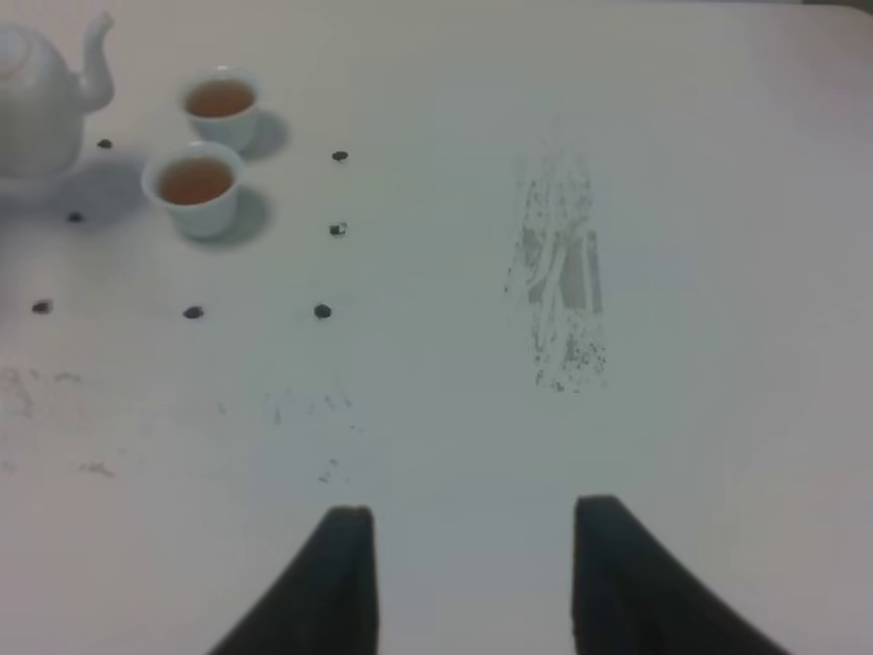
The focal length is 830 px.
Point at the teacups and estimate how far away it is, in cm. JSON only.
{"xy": [197, 182], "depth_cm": 50.8}
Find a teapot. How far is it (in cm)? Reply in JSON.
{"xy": [34, 100], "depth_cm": 45.0}
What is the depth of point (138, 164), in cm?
55.4
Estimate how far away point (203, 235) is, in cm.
50.7
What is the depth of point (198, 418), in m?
0.43
